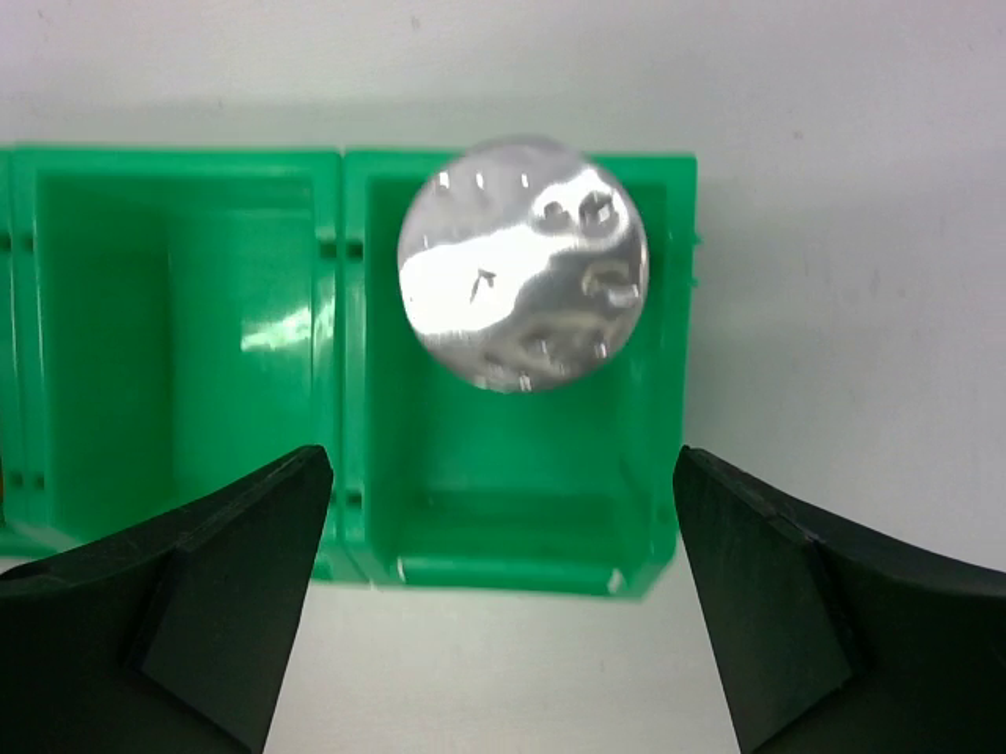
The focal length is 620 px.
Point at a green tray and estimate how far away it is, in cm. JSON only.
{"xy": [205, 322], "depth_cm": 29.8}
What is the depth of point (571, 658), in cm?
30.7
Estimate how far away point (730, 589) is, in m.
0.110
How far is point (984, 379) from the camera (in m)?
0.279
